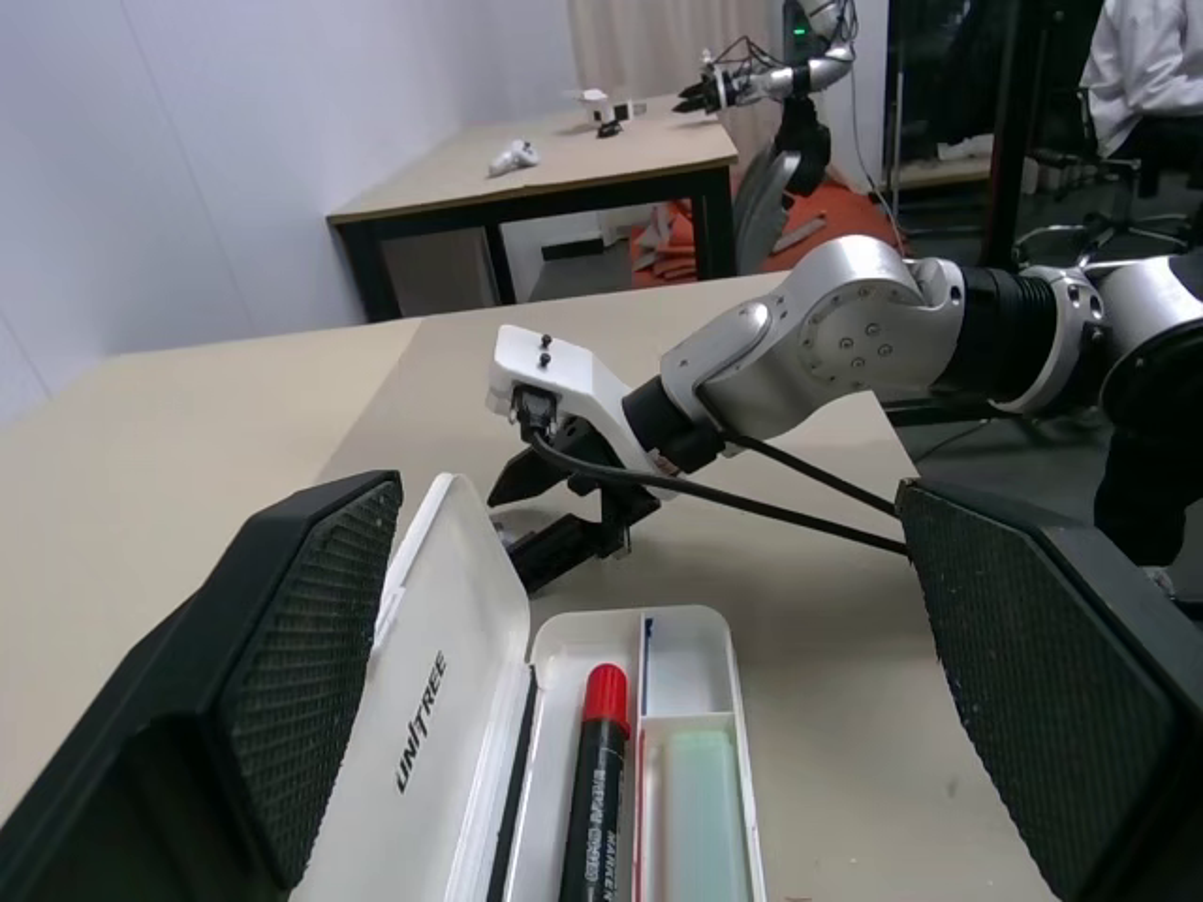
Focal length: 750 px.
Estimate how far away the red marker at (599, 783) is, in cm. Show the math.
True size ≈ 1.6 cm
Opposite edges: (574, 781), (621, 785)
Size in pixels = √((621 - 574)² + (785 - 781)²) = 47 px
Distance from the camera = focal length × true size / size in pixels = 750 × 1.6 / 47 = 25.5 cm
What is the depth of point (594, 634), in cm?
33.0
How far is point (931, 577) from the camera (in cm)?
9.5
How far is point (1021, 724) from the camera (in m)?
0.07
